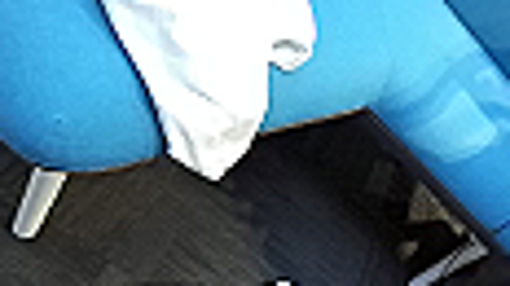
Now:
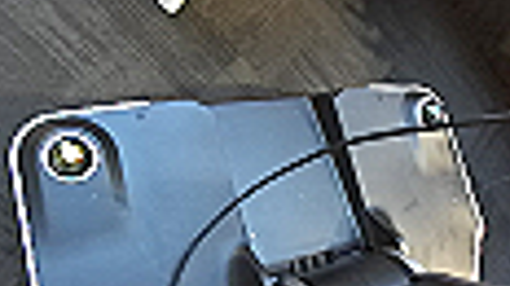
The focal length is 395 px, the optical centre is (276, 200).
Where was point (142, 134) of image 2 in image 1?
out of view
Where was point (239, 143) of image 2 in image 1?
out of view
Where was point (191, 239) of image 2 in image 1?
out of view
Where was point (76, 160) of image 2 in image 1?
out of view
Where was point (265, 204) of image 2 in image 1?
out of view
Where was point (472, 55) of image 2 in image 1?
[341, 201]
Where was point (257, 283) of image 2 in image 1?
out of view
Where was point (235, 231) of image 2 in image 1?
out of view
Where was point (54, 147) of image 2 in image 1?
out of view
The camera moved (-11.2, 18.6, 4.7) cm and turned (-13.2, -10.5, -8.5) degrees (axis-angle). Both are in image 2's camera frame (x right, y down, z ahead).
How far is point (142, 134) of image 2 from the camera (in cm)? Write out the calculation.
In image 1: out of view, so can't triangulate
Depth ~ 44.8 cm
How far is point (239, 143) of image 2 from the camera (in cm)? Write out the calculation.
In image 1: out of view, so can't triangulate
Depth ~ 54.6 cm
